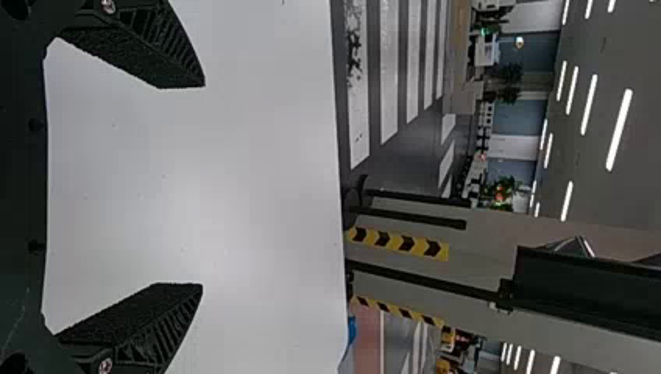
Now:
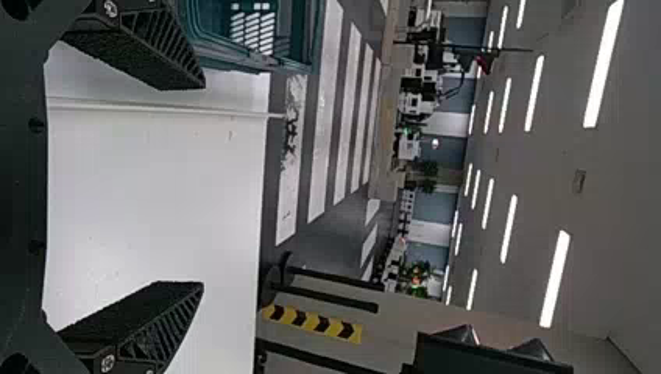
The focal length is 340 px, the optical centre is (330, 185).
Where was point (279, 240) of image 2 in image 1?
[354, 164]
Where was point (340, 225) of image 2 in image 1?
[415, 144]
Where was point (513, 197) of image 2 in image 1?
[627, 91]
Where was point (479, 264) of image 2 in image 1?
[575, 175]
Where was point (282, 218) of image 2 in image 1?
[355, 141]
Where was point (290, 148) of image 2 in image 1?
[355, 63]
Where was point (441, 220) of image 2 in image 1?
[527, 132]
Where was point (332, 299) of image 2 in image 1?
[416, 219]
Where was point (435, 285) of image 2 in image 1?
[521, 202]
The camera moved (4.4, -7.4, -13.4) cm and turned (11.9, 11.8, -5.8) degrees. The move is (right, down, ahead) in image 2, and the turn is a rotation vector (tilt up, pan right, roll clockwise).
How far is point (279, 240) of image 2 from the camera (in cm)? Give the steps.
In image 1: (354, 164)
Lens distortion: small
Without the rotation = (354, 164) rotated by (-11.9, -11.8, 5.8) degrees = (282, 234)
Shift in y = 234 − 240 = -6 px, too small to triangulate
Estimated depth ≈ 285.7 cm
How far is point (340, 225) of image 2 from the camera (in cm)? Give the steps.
In image 1: (415, 144)
Lens distortion: small
Without the rotation = (415, 144) rotated by (-11.9, -11.8, 5.8) degrees = (343, 220)
Shift in y = 220 − 225 = -5 px, too small to triangulate
Estimated depth ≈ 493.5 cm
